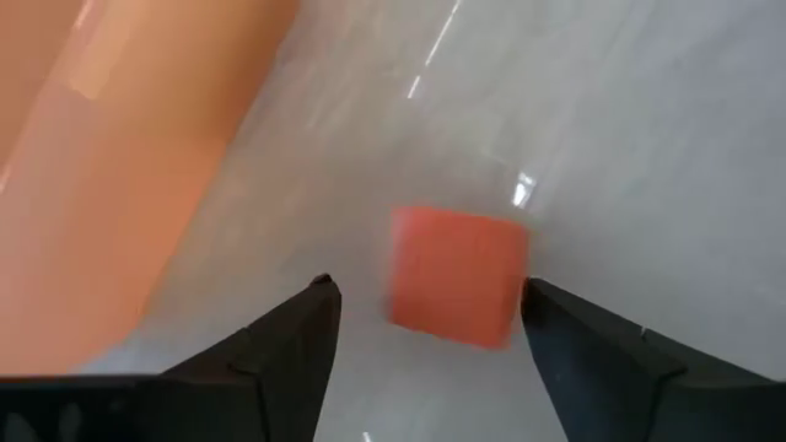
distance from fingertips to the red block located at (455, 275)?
8 mm.
